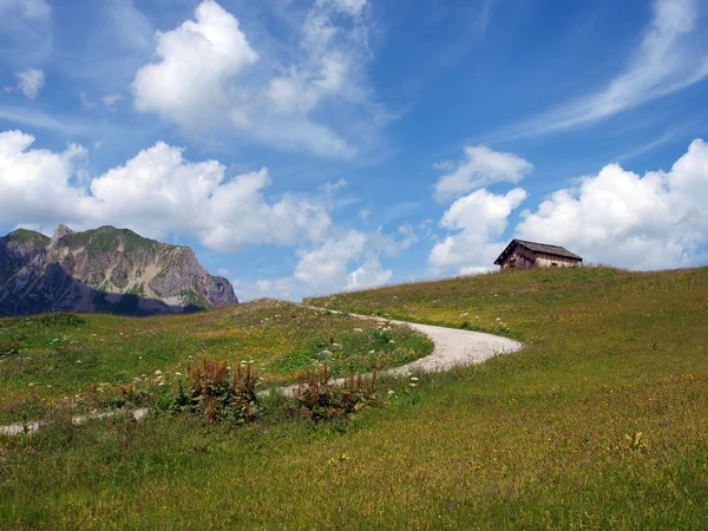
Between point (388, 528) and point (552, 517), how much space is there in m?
1.95

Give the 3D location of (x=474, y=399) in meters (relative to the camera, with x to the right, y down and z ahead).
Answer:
(3.39, 3.76, 13.89)

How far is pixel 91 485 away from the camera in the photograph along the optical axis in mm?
8297

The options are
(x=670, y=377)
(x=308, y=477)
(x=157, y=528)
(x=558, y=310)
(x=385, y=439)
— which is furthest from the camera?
(x=558, y=310)

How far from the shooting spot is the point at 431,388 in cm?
1606

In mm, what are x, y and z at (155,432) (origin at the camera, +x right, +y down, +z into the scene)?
(-4422, 3714, 11008)

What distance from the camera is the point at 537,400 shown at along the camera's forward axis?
43.3 feet

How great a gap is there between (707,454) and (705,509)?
194 cm

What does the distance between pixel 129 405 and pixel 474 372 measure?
37.9 feet

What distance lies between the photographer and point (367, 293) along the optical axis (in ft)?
183

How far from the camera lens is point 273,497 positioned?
23.7 feet

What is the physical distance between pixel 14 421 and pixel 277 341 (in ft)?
49.4

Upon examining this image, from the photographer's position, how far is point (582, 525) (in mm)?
5504

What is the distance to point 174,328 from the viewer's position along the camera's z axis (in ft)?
129

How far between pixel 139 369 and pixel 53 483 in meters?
15.0

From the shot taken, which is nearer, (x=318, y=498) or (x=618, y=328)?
(x=318, y=498)

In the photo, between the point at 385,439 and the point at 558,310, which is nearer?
the point at 385,439

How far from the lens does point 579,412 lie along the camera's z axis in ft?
36.0

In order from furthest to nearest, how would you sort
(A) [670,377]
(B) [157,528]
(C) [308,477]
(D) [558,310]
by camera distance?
1. (D) [558,310]
2. (A) [670,377]
3. (C) [308,477]
4. (B) [157,528]

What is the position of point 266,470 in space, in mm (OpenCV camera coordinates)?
(-1579, 3678, 8891)

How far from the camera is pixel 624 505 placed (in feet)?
19.7

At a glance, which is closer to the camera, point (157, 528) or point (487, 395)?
point (157, 528)

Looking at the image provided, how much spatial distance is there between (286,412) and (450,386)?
237 inches
